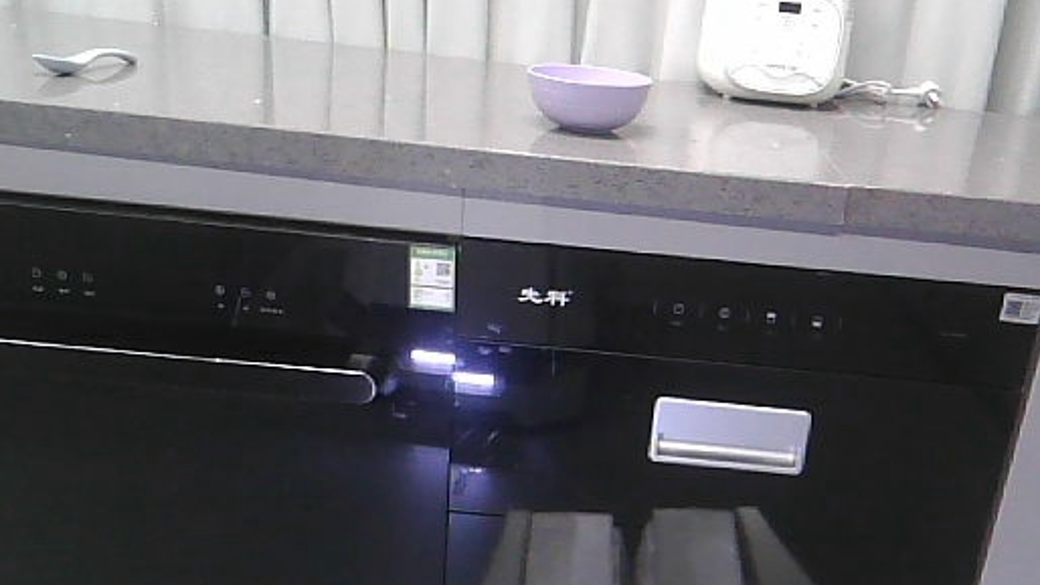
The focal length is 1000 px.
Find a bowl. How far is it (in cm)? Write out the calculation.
Pixel: (583, 98)
Edges: (533, 94), (642, 103)
Size in pixels = sqrt((642 - 533)**2 + (103 - 94)**2) = 109 px
Physical size ~ 11.4 cm
Distance = focal length * physical size / size in pixels = 1000 * 11.4 / 109 = 104.6 cm
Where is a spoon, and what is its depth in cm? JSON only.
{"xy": [61, 65], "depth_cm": 105.4}
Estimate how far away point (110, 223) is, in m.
0.97
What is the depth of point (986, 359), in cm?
102.8
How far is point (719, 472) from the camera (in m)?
1.07
